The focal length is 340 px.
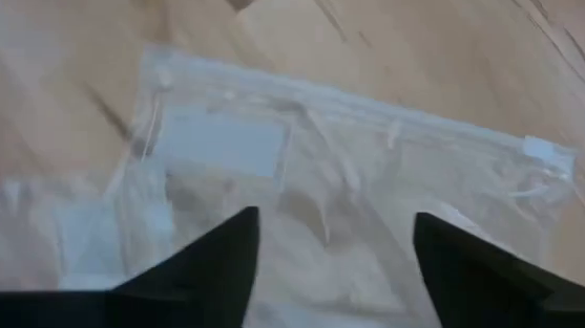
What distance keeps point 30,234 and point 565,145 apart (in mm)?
248

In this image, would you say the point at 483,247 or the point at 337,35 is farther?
the point at 337,35

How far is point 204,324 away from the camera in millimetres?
62

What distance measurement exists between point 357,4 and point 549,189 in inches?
5.12

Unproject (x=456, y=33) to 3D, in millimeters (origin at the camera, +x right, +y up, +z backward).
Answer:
(78, 63, -157)

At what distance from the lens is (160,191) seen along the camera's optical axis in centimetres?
14.8

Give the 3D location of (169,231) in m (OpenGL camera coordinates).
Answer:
(-0.053, -0.029, -0.149)

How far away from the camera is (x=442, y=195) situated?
15.7cm

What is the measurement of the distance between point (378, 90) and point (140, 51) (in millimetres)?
106

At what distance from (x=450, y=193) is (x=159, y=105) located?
0.453 ft

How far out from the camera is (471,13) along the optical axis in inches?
6.21

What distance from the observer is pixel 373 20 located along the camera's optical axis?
0.15 meters

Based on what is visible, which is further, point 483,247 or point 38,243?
point 38,243

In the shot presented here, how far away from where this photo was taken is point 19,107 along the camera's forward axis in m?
0.14

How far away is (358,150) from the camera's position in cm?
15.4

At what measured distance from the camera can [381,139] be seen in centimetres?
15.5

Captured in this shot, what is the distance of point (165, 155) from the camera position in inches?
5.85

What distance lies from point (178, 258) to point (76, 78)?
115 mm

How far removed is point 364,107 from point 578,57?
0.11 metres

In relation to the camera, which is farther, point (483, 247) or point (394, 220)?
point (394, 220)

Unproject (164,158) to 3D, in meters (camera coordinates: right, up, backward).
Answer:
(-0.055, 0.002, -0.148)
